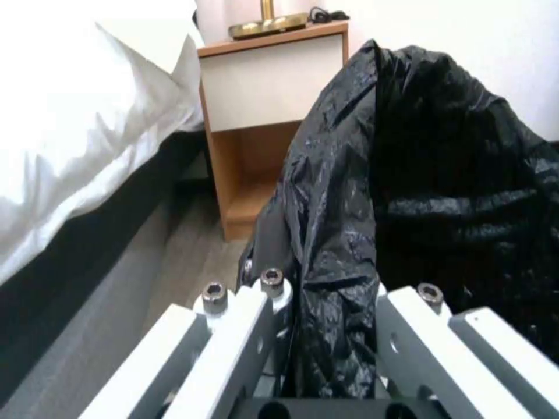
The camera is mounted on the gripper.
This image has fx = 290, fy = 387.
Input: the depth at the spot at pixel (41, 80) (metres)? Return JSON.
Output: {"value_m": 0.333}
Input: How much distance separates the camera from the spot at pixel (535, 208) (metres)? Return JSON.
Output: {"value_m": 0.191}
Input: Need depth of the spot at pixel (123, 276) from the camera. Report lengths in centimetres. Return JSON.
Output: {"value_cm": 55.1}
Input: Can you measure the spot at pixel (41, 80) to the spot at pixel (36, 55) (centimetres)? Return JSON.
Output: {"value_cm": 2.5}
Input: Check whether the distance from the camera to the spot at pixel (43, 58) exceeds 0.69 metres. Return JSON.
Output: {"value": false}
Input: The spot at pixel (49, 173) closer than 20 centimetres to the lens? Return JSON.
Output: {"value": false}
